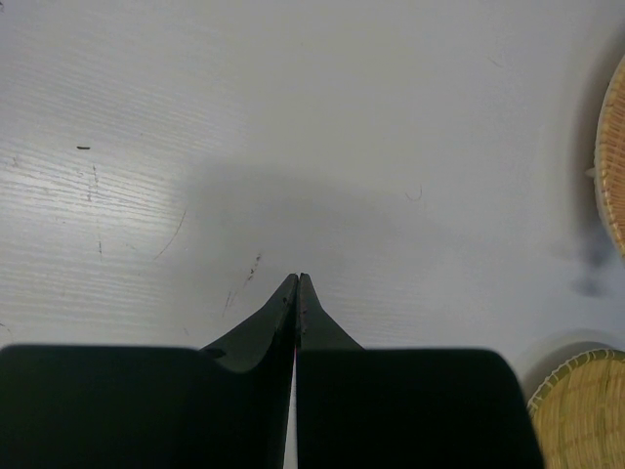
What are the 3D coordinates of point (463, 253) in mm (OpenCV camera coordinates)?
(117, 12, 297)

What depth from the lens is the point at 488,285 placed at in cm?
30.6

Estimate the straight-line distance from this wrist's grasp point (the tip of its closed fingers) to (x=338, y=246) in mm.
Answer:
120

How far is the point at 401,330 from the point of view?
28.6 centimetres

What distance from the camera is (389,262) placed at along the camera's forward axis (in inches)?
10.96

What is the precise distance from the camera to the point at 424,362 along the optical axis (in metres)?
0.033

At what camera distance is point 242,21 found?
236 mm

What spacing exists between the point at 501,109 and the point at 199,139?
22.8cm

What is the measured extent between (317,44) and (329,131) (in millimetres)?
57

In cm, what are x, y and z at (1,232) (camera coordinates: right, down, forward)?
(-17.1, -0.3, 20.9)

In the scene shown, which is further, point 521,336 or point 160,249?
point 521,336

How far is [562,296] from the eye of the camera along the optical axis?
33.0cm

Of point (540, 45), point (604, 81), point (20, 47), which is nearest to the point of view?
point (20, 47)

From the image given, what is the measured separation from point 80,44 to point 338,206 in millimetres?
179

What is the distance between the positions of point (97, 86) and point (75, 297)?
4.80 inches

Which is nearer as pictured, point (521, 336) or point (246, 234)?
point (246, 234)

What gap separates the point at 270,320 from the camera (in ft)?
0.313

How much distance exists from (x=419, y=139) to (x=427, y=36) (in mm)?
73

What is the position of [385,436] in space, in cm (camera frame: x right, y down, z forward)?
(0.6, 1.5, 3.0)

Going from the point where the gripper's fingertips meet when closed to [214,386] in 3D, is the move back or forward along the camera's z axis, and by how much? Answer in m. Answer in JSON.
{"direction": "back", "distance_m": 0.110}

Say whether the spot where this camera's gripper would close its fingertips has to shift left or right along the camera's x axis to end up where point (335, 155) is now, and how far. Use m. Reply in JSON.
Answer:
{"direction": "right", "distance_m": 0.022}

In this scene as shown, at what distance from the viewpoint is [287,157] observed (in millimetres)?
251

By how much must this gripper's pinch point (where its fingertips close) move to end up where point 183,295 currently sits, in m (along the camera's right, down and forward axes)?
(-0.075, 0.019, 0.090)

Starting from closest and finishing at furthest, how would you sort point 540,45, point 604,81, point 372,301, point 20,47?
1. point 20,47
2. point 372,301
3. point 540,45
4. point 604,81

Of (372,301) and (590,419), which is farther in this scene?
(590,419)

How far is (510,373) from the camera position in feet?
0.111

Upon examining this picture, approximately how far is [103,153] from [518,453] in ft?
0.799
